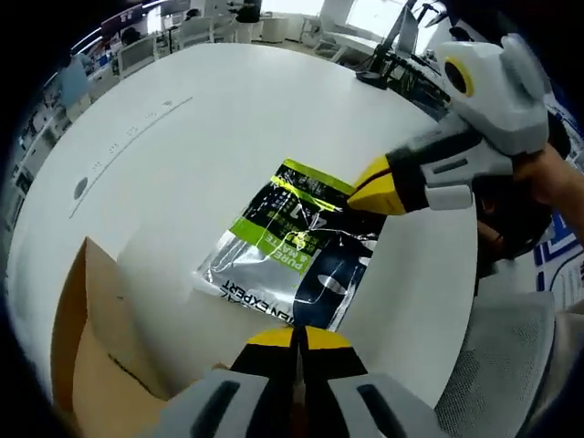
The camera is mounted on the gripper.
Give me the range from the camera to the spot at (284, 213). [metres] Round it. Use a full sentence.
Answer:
The depth of the spot at (284, 213) is 0.17 m.
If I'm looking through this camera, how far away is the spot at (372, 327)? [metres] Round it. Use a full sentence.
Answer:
In this image, the depth of the spot at (372, 327) is roughly 0.15 m.
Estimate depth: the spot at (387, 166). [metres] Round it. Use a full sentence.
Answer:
The distance from the camera to the spot at (387, 166) comes out to 0.13 m.
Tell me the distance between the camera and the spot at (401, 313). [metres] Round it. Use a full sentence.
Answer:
The z-distance from the camera to the spot at (401, 313) is 0.16 m.
